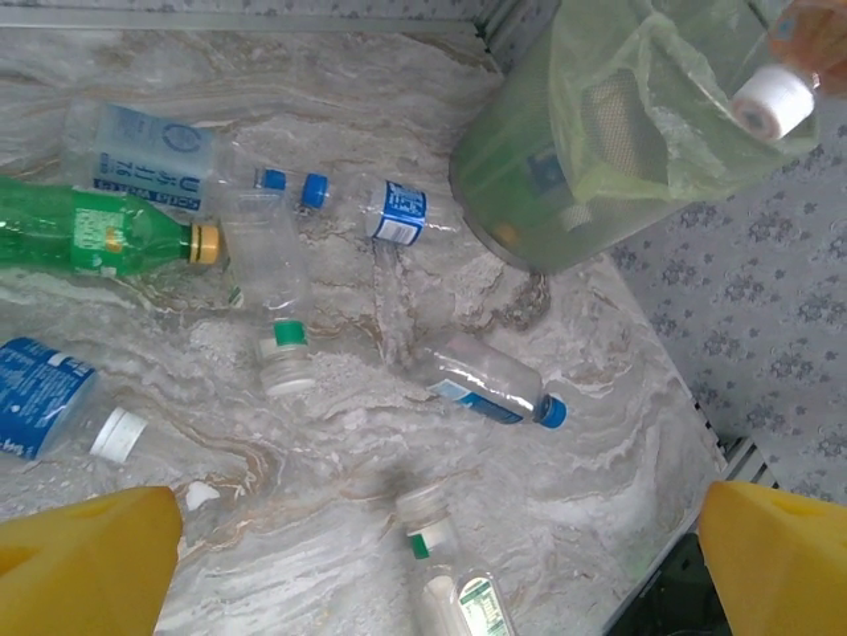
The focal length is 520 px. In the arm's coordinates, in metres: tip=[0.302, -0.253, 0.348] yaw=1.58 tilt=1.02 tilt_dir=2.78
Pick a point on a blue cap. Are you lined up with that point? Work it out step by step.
Blue cap: pixel (315, 186)
Going straight down, the gripper lands at: (196, 563)
Offset right in the image ≈ 0.037 m
Offset up in the image ≈ 0.312 m
Image right, in the arm's axes = (cos(yaw), sin(yaw)) = (cos(1.58), sin(1.58)) = (-0.009, 1.000)
Image up, in the arm's axes = (-sin(yaw), cos(yaw)) = (-1.000, -0.009)
Move = offset right × image right + offset up × image up = 0.037 × (-0.009, 1.000) + 0.312 × (-1.000, -0.009) = (-0.312, 0.034) m
Target = tip + move = (0.302, -0.253) + (-0.312, 0.034) = (-0.010, -0.219) m
Distance to move = √((-0.312)² + 0.034²) = 0.314 m
Lined up (within 0.02 m)? 0.314 ≥ 0.02, so no
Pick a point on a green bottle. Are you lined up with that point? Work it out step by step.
Green bottle: pixel (66, 228)
Going straight down, the gripper lands at: (196, 563)
Offset right in the image ≈ -0.125 m
Offset up in the image ≈ 0.193 m
Image right, in the arm's axes = (cos(yaw), sin(yaw)) = (cos(1.58), sin(1.58)) = (-0.009, 1.000)
Image up, in the arm's axes = (-sin(yaw), cos(yaw)) = (-1.000, -0.009)
Move = offset right × image right + offset up × image up = -0.125 × (-0.009, 1.000) + 0.193 × (-1.000, -0.009) = (-0.192, -0.127) m
Target = tip + move = (0.302, -0.253) + (-0.192, -0.127) = (0.110, -0.380) m
Distance to move = √((-0.192)² + (-0.127)²) = 0.230 m
Lined up (within 0.02 m)? 0.230 ≥ 0.02, so no
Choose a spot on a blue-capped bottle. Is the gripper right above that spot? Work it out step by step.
Blue-capped bottle: pixel (463, 370)
Going straight down, the gripper lands at: (196, 563)
Offset right in the image ≈ 0.184 m
Offset up in the image ≈ 0.157 m
Image right, in the arm's axes = (cos(yaw), sin(yaw)) = (cos(1.58), sin(1.58)) = (-0.009, 1.000)
Image up, in the arm's axes = (-sin(yaw), cos(yaw)) = (-1.000, -0.009)
Move = offset right × image right + offset up × image up = 0.184 × (-0.009, 1.000) + 0.157 × (-1.000, -0.009) = (-0.159, 0.183) m
Target = tip + move = (0.302, -0.253) + (-0.159, 0.183) = (0.143, -0.070) m
Distance to move = √((-0.159)² + 0.183²) = 0.242 m
Lined up (within 0.02 m)? 0.242 ≥ 0.02, so no
